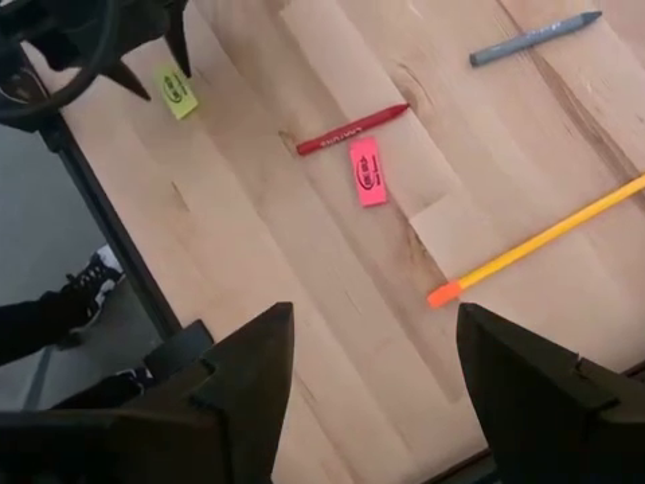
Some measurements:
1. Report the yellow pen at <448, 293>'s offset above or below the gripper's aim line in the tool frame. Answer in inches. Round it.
Move 3 in down.
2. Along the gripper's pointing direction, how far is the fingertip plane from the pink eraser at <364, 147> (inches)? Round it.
Approx. 9 in.
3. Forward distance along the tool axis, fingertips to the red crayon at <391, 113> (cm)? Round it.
Roughly 23 cm ahead of the tips.
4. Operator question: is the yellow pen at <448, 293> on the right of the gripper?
yes
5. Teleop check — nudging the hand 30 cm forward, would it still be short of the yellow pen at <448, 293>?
no
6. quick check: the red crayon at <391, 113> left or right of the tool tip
Right for the red crayon at <391, 113>.
